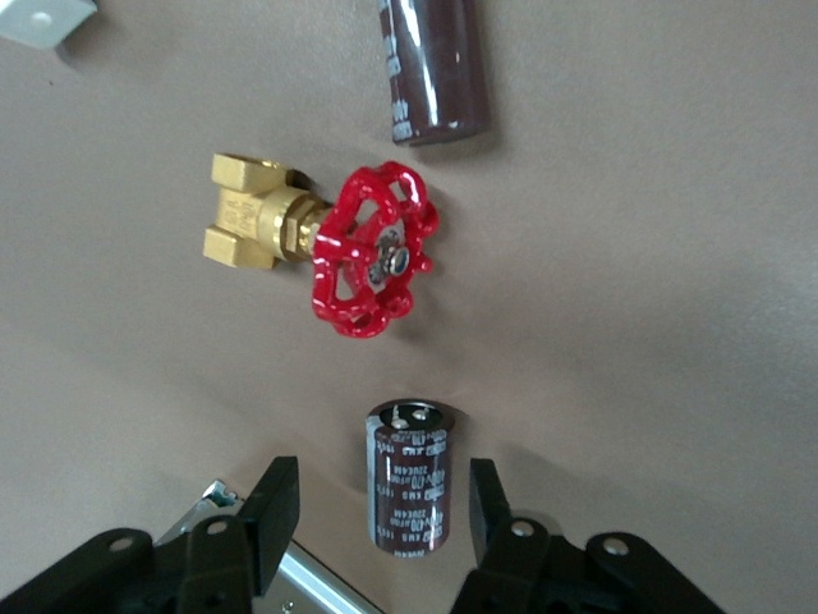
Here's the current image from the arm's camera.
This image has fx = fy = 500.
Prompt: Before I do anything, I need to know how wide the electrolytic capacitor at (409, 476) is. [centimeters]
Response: 2.8 cm

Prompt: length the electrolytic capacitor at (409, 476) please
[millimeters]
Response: 52 mm

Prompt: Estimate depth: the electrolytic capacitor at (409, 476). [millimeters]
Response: 159 mm

